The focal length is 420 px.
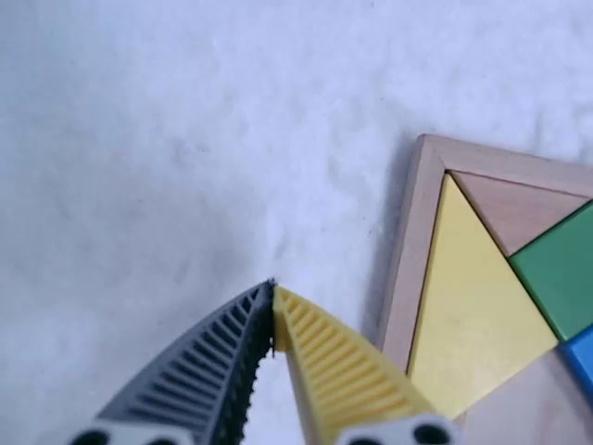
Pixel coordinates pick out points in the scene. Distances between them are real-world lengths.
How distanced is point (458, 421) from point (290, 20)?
13.6 centimetres

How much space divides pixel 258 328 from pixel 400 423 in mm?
45

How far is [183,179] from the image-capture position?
0.424 feet

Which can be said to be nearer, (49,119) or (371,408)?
(371,408)

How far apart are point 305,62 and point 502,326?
100mm

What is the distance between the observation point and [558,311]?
0.128 meters

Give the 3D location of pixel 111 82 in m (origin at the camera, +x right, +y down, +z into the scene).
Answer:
(-0.052, -0.040, 0.127)

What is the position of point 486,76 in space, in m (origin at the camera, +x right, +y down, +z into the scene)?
(0.063, -0.044, 0.132)

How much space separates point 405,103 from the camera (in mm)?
131

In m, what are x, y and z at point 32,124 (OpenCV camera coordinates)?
(-0.076, -0.028, 0.126)

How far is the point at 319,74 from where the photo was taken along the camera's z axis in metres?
0.129

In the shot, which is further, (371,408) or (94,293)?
(94,293)

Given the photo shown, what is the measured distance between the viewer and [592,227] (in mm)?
127

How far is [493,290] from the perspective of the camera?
0.419 ft

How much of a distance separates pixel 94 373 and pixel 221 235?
59 mm

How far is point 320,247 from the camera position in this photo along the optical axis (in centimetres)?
13.3

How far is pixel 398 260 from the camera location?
0.128m

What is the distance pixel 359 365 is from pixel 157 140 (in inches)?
3.39

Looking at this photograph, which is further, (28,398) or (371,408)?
(28,398)

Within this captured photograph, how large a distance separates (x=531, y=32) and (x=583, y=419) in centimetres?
12.7

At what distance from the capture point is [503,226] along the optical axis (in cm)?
12.8
